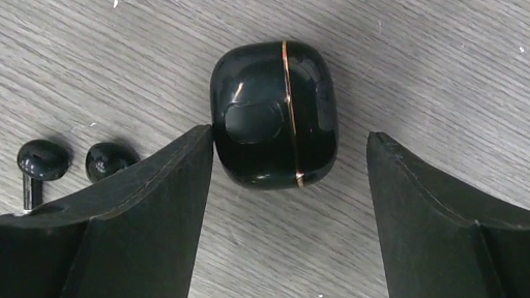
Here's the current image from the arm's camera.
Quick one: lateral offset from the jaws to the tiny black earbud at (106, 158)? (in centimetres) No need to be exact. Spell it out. Seven centimetres left.
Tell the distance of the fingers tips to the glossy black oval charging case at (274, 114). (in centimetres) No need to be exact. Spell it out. Two centimetres.
